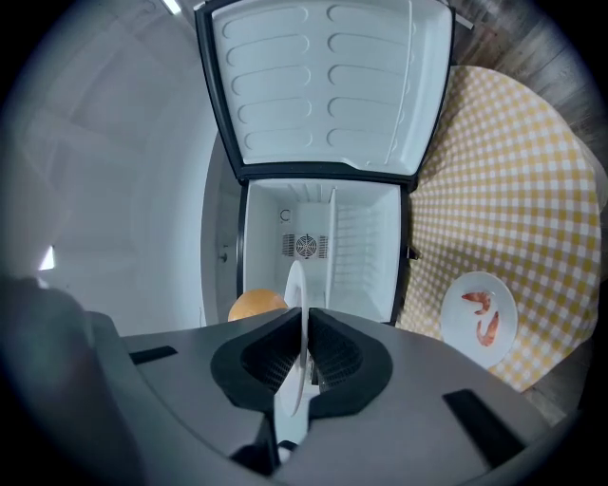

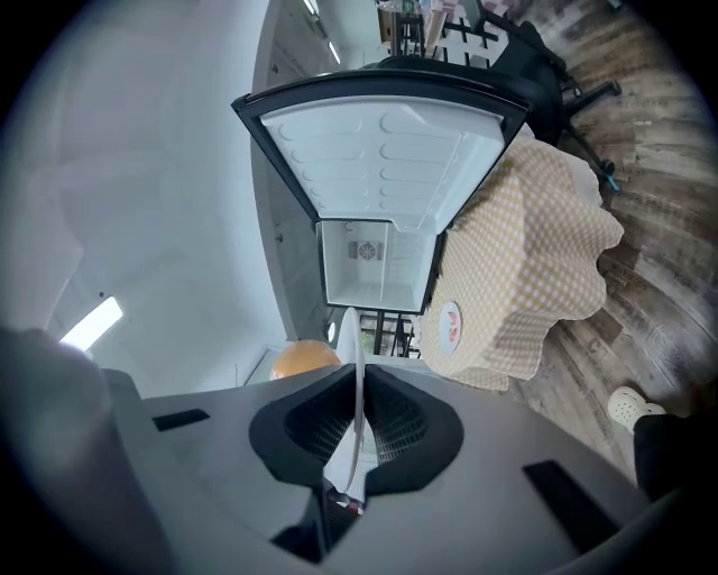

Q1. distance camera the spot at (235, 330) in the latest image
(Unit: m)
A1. 2.145 m

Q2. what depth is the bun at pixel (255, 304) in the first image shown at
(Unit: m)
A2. 0.108 m

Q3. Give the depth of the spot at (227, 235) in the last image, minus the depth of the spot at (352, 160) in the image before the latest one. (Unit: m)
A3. 1.276 m

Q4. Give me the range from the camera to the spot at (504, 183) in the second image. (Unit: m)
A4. 0.256 m

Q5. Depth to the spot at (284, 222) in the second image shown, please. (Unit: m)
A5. 2.904 m

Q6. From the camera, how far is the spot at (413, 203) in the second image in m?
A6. 0.427 m

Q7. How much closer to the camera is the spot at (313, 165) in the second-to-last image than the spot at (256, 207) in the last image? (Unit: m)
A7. 1.047 m

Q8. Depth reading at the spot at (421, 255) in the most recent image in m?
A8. 0.814 m

